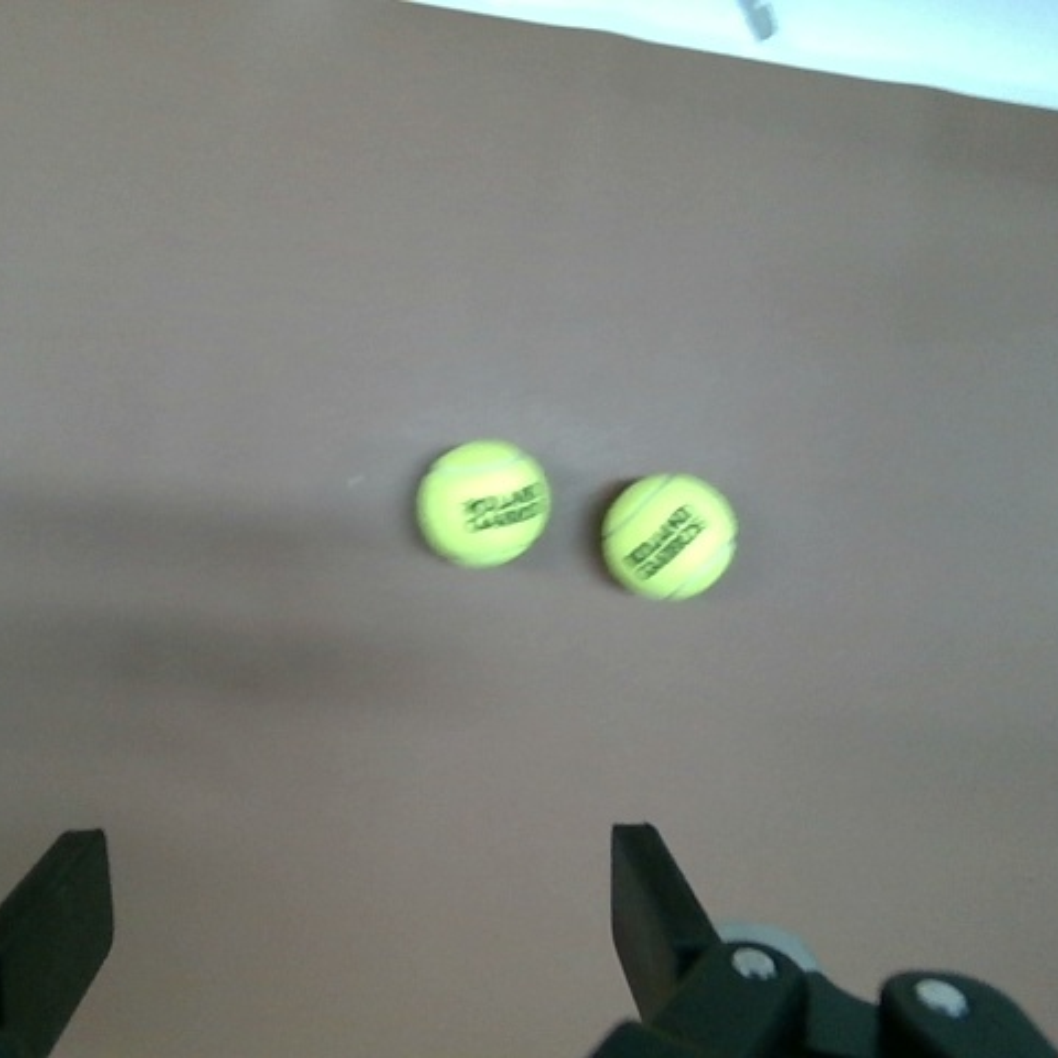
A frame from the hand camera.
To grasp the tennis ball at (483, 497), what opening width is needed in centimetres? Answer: 7.0 centimetres
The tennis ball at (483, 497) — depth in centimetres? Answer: 43.9 centimetres
